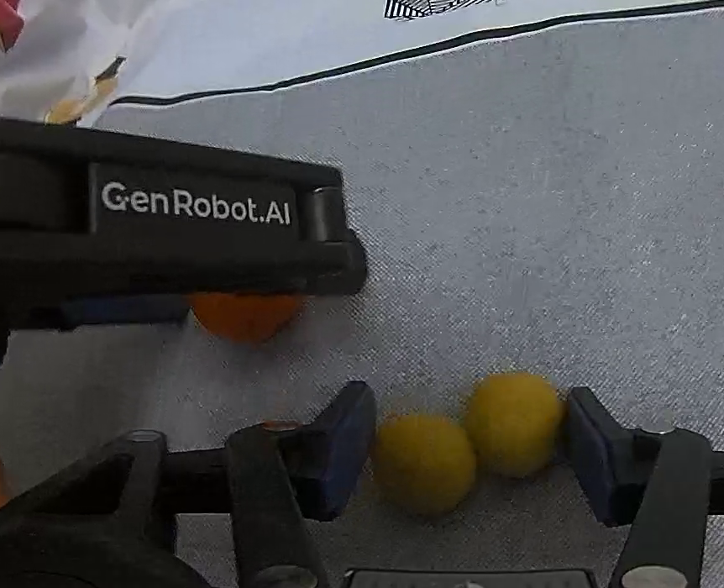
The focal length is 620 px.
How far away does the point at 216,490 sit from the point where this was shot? 0.088 m from the camera.
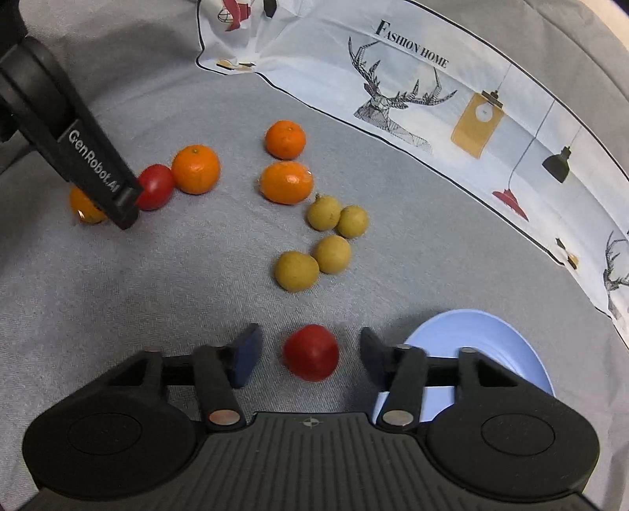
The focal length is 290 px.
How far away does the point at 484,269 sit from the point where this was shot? 0.268 m from the camera.
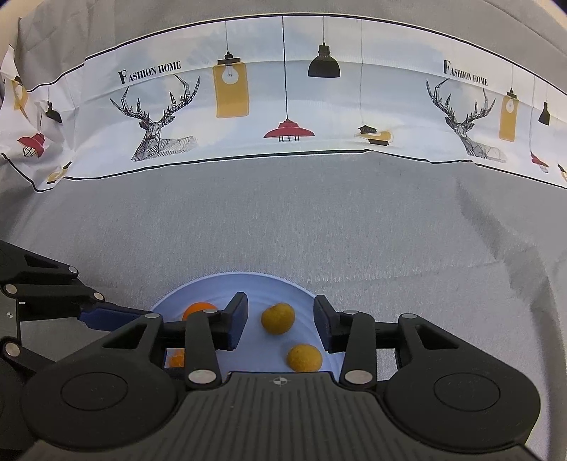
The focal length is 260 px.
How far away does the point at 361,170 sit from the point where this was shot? 0.350 m from the camera.
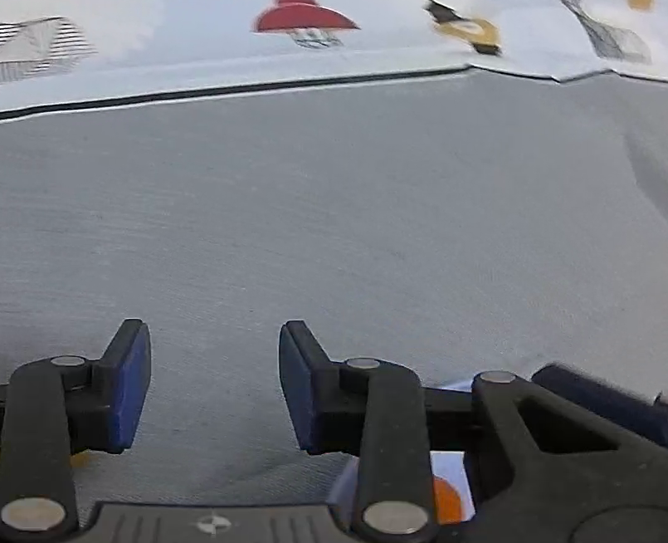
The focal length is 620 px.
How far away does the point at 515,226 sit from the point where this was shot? 0.377 m from the camera.
